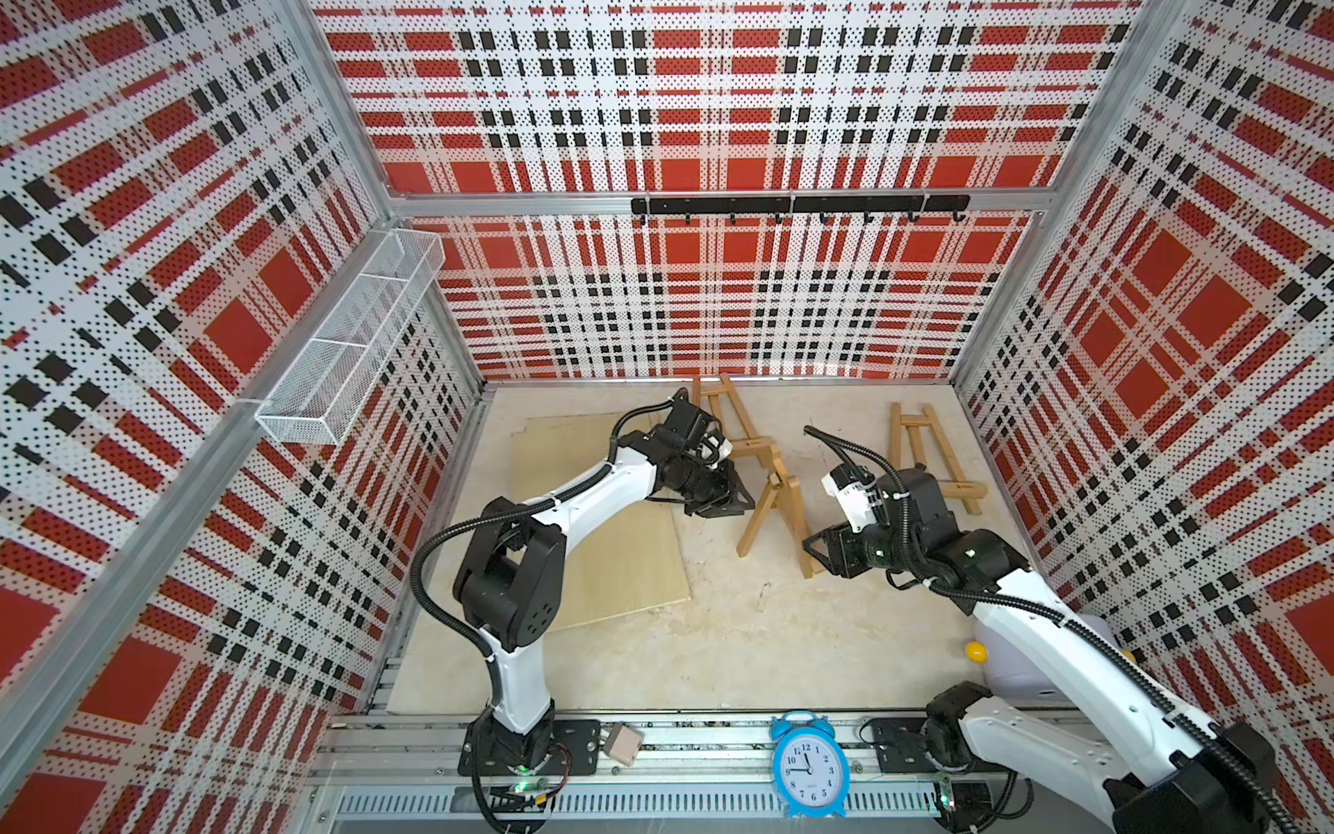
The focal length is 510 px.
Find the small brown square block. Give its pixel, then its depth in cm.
(622, 744), 73.8 cm
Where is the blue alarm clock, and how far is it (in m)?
(813, 776), 0.704 m
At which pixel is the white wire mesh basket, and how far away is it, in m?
(313, 399), 0.695 m
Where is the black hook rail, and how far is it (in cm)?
(686, 204), 89.8 cm
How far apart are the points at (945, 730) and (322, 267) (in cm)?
109.7
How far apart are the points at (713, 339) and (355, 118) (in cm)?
75.9
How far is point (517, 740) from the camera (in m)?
0.628
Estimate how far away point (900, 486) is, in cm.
58.2
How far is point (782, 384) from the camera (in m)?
1.292
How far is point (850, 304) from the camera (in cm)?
112.9
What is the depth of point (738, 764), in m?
0.738
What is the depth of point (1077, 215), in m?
0.893
